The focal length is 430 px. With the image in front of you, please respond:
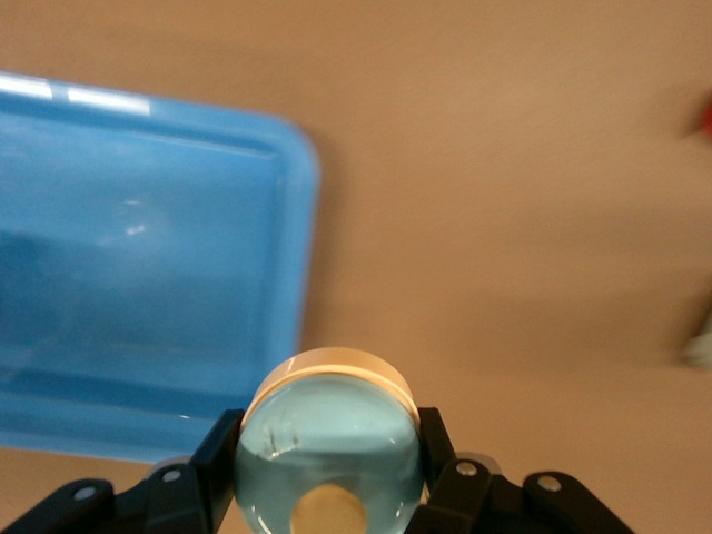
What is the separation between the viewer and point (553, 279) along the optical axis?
322 mm

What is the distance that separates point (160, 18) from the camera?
0.892ft

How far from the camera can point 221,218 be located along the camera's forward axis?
0.993 feet

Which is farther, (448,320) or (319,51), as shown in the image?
(448,320)

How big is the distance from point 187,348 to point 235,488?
0.220 meters

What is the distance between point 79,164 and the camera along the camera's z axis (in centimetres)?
29.1

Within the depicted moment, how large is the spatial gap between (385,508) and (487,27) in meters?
0.283

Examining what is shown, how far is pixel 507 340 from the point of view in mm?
335

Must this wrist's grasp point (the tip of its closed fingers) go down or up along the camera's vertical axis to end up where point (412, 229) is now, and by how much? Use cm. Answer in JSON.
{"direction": "up", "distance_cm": 8.8}

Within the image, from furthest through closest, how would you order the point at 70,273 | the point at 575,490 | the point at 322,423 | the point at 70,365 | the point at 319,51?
the point at 70,365 > the point at 70,273 > the point at 319,51 > the point at 322,423 > the point at 575,490

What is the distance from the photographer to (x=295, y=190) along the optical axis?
270mm

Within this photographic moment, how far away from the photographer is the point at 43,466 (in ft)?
1.182

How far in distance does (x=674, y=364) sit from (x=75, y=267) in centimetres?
46.9

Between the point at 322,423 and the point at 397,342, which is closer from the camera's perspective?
the point at 322,423

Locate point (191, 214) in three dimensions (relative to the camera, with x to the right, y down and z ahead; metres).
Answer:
(-0.117, -0.038, 0.302)

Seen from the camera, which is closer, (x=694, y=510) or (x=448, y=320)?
(x=448, y=320)

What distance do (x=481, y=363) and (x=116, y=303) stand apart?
0.283 meters

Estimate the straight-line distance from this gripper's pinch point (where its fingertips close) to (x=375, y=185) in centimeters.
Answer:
18.3

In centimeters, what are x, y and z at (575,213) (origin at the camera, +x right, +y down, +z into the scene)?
(15.7, -4.0, 30.9)

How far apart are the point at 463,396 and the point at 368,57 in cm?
26.3

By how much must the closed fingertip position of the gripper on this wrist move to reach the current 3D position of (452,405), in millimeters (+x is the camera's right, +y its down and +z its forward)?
(87, 52, 186)

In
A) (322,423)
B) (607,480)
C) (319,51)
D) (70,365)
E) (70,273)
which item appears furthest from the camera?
(607,480)

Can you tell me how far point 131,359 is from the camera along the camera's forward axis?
332 mm

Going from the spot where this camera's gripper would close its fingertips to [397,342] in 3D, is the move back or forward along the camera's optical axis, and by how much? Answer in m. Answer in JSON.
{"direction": "forward", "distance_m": 0.170}

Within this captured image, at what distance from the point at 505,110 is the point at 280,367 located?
23.7cm

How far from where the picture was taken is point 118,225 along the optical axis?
0.303 meters

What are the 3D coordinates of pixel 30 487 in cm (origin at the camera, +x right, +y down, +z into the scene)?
(-28.1, 18.8, 36.6)
